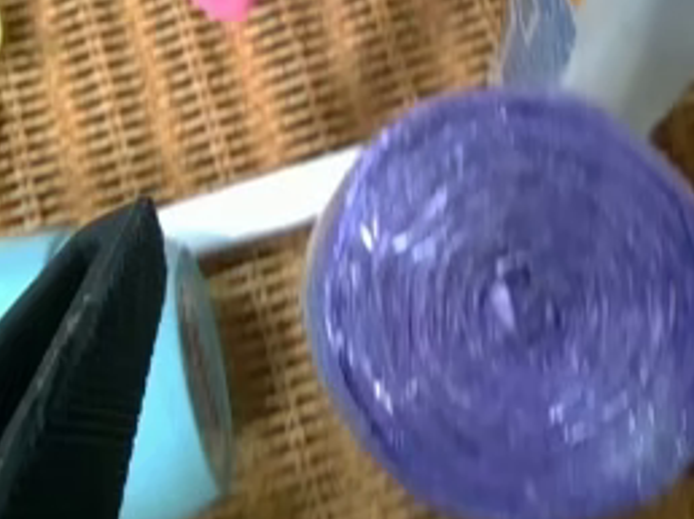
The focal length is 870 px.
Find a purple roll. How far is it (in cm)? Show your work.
Location: (525, 315)
Endpoints: (363, 153), (681, 471)
Size in the image = √((681 - 363)² + (471 - 153)²) = 450 px
Real size ≈ 6.5 cm
Distance from the camera = focal length · real size / size in the image = 870 · 6.5 / 450 = 12.6 cm
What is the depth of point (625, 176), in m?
0.128
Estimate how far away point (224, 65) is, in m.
0.262
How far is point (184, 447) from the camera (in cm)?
17.6
